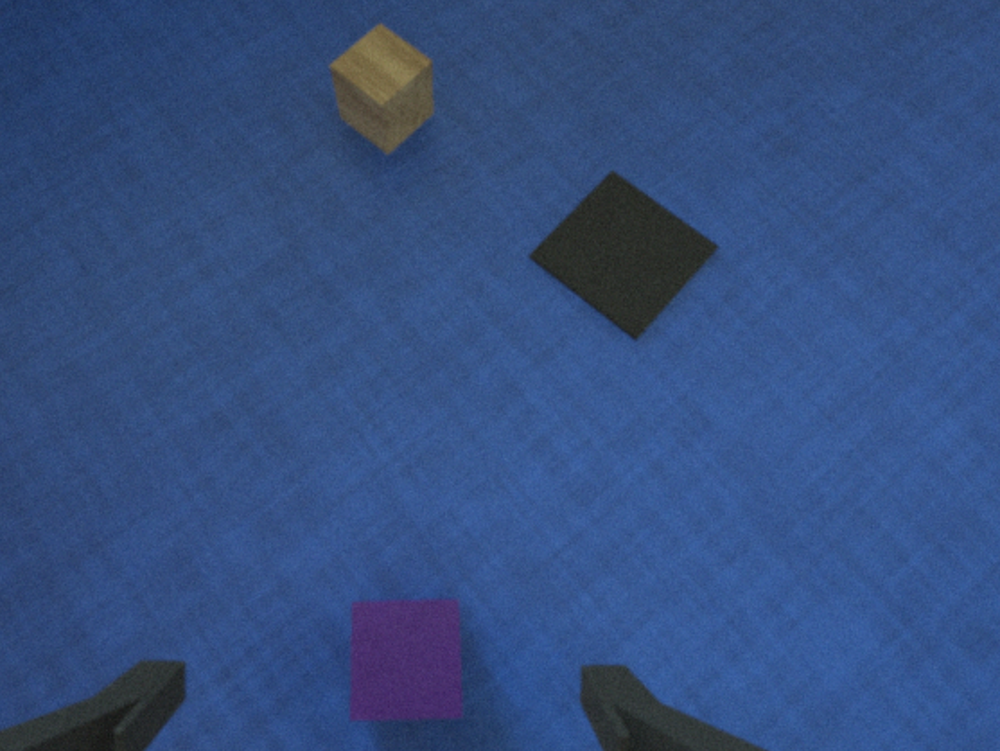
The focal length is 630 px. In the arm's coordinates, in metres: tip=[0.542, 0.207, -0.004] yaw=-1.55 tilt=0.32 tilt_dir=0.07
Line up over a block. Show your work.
Block: at (406, 660)
Where the gripper would land: (391, 668)
Gap right in the picture ≈ 0.004 m
Gap up in the picture ≈ 0.002 m
Picture right, in the arm's axes = (cos(yaw), sin(yaw)) = (cos(-1.55), sin(-1.55)) = (0.021, -1.000)
Picture up, in the arm's axes = (-sin(yaw), cos(yaw)) = (1.000, 0.021)
Move = gap right · picture right + gap up · picture up = 0.004 · (0.021, -1.000) + 0.002 · (1.000, 0.021) = (0.002, -0.004) m
Target = tip + move = (0.542, 0.207) + (0.002, -0.004) = (0.544, 0.203) m
Distance to move = √(0.002² + (-0.004)²) = 0.004 m
Lined up before moving (within 0.02 m)? 0.004 < 0.02, so yes
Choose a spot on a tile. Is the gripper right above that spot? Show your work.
Tile: at (623, 254)
Where the gripper would land: (391, 668)
Gap right in the picture ≈ 0.082 m
Gap up in the picture ≈ 0.143 m
Picture right, in the arm's axes = (cos(yaw), sin(yaw)) = (cos(-1.55), sin(-1.55)) = (0.021, -1.000)
Picture up, in the arm's axes = (-sin(yaw), cos(yaw)) = (1.000, 0.021)
Move = gap right · picture right + gap up · picture up = 0.082 · (0.021, -1.000) + 0.143 · (1.000, 0.021) = (0.145, -0.079) m
Target = tip + move = (0.542, 0.207) + (0.145, -0.079) = (0.687, 0.128) m
Distance to move = √(0.145² + (-0.079)²) = 0.165 m
Lined up (within 0.02 m)? 0.165 ≥ 0.02, so no
